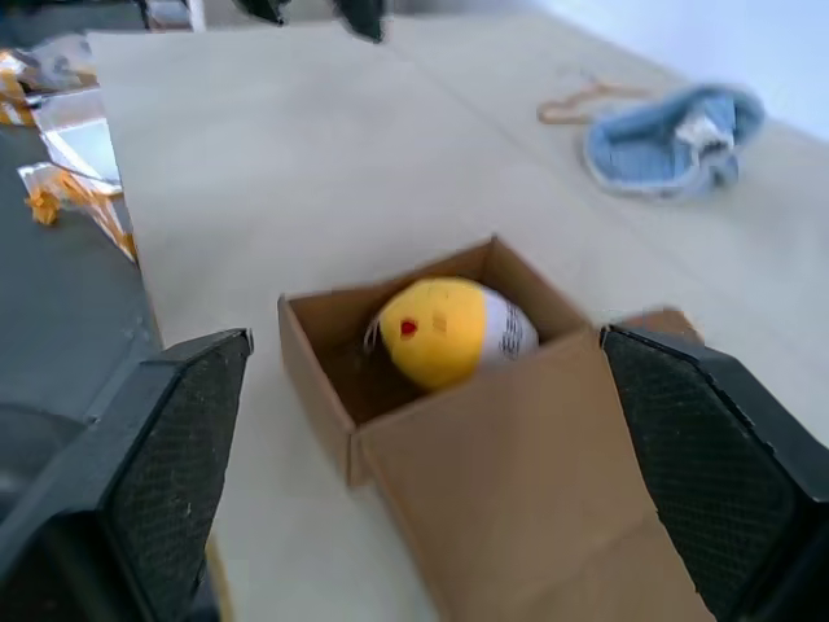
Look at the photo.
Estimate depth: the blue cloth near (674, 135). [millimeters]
504 mm
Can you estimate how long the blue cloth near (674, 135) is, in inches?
6.8 in
